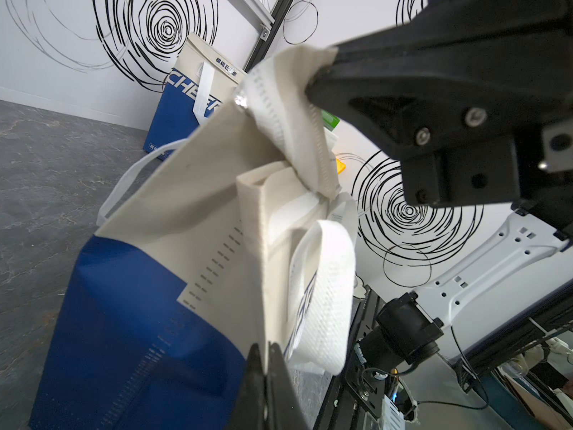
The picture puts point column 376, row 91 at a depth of 8.7cm.
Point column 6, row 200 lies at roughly 26.5cm from the camera.
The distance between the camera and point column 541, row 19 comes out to 8.3cm.
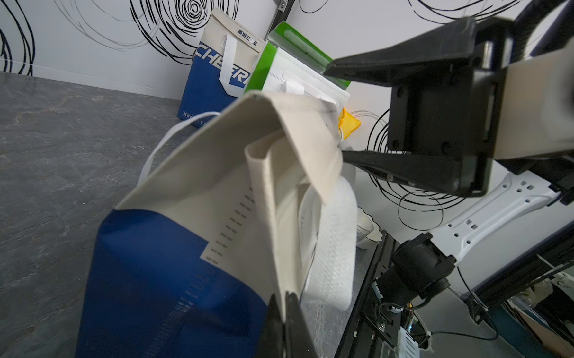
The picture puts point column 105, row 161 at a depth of 34.8cm.
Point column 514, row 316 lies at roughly 58.6cm from the camera.
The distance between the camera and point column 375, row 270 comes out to 51.9cm.
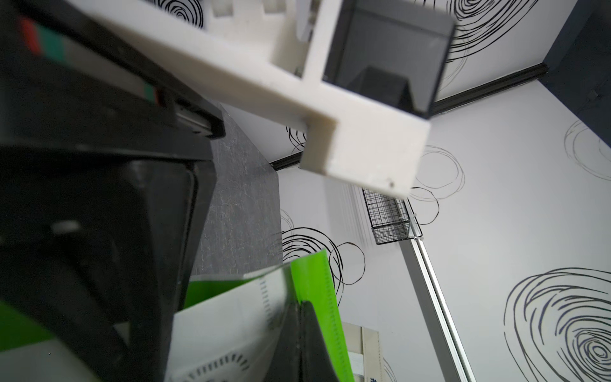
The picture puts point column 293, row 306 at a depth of 8.7cm.
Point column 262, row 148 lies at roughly 83.2cm from the camera.
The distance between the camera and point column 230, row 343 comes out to 8.3cm.
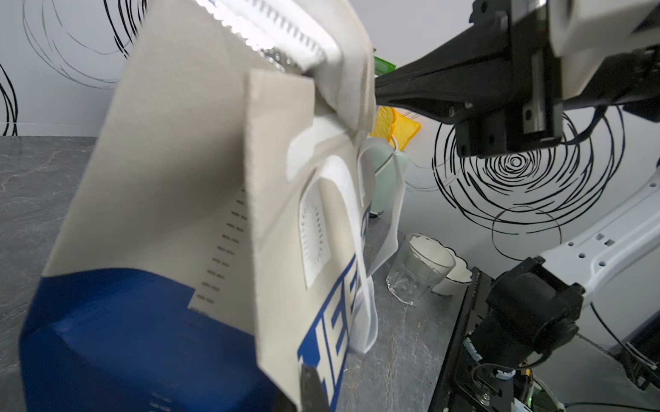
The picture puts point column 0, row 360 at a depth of 19.2cm.
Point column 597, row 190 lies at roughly 61.6cm from the camera.
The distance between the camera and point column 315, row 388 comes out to 7.8cm.
